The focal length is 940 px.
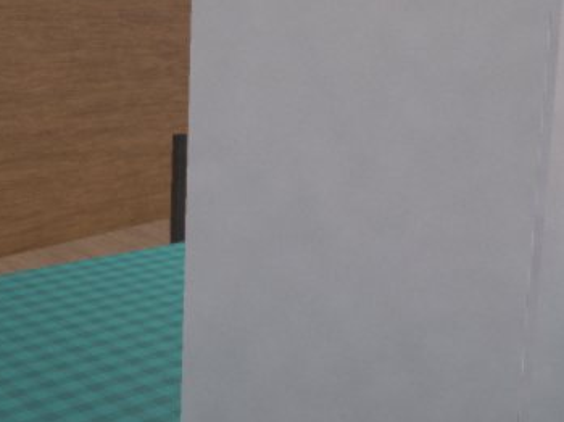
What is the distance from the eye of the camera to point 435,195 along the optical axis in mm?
355

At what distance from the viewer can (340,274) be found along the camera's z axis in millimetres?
381

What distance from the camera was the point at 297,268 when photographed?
0.391m

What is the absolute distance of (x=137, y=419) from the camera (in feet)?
1.685

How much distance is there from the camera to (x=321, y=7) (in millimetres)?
364

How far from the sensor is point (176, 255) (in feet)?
2.712

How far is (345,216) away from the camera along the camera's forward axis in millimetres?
375

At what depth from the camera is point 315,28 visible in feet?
1.204
